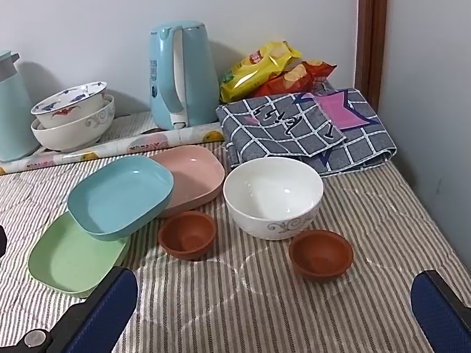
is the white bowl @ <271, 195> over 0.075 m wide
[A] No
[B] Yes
B
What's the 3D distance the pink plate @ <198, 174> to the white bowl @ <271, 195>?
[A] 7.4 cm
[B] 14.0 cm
B
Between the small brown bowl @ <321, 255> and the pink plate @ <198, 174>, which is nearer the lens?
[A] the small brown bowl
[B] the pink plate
A
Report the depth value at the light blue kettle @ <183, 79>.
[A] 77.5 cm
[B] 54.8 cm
B
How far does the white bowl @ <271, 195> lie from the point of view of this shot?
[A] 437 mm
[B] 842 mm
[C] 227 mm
A
